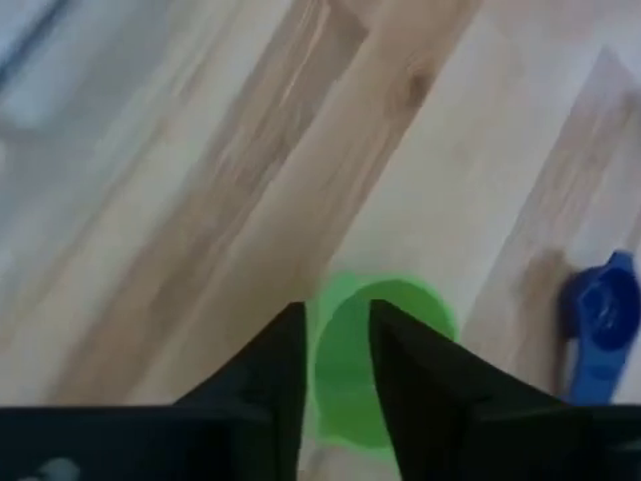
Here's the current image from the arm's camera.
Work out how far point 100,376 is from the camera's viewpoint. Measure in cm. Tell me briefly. The distance from the camera to point 100,376 is 16.4 centimetres.
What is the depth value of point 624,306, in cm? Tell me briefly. The camera is separated from point 624,306 by 26.7 centimetres.
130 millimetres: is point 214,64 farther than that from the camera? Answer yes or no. Yes.
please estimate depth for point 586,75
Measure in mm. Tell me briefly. Looking through the camera, point 586,75 is about 278 millimetres away.
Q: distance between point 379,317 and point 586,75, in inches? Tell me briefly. The distance separating point 379,317 and point 586,75 is roughly 10.5 inches.
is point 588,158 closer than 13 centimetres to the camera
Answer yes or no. No.
